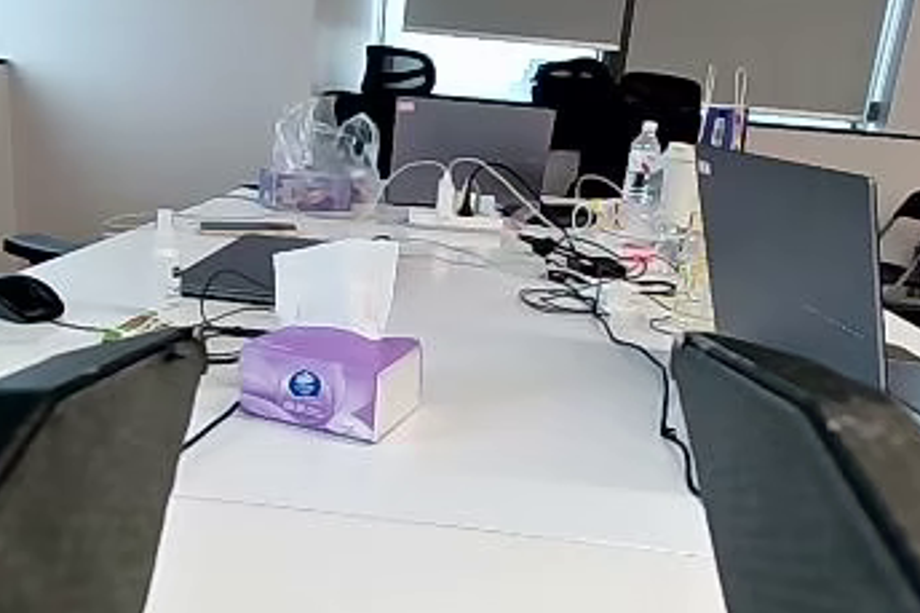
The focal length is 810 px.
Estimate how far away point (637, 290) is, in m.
1.174
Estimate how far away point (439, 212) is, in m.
1.542
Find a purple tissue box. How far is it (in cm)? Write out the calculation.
Pixel: (324, 378)
Edge pixels: (322, 429), (335, 331)
Size in pixels = sqrt((335 - 322)^2 + (429 - 331)^2) = 99 px
Real size ≈ 7.6 cm
Distance = focal length * real size / size in pixels = 810 * 7.6 / 99 = 62.2 cm
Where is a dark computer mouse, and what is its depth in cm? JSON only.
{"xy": [14, 298], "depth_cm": 80.1}
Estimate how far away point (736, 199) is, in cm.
78.1
